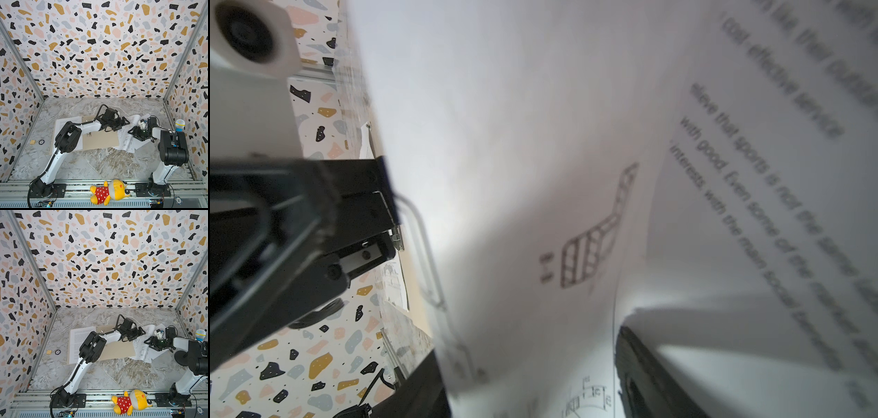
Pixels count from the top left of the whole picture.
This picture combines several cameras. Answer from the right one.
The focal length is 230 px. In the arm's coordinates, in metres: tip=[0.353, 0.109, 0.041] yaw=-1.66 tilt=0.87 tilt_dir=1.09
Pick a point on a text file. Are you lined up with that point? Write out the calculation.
Text file: at (788, 181)
Going straight down, the gripper lands at: (571, 316)
Offset right in the picture ~ 0.062 m
Offset up in the picture ~ 0.062 m
Picture right, in the arm's axes = (cos(yaw), sin(yaw)) = (cos(-1.66), sin(-1.66)) = (-0.089, -0.996)
Picture up, in the arm's axes = (-sin(yaw), cos(yaw)) = (0.996, -0.089)
Move = offset right * picture right + offset up * picture up = 0.062 * (-0.089, -0.996) + 0.062 * (0.996, -0.089) = (0.056, -0.067) m
Goal = tip + move = (0.353, 0.109) + (0.056, -0.067) = (0.409, 0.042) m
Length of the move = sqrt(0.056**2 + (-0.067)**2) = 0.087 m
Lined up (within 0.02 m)? 0.087 >= 0.02, so no
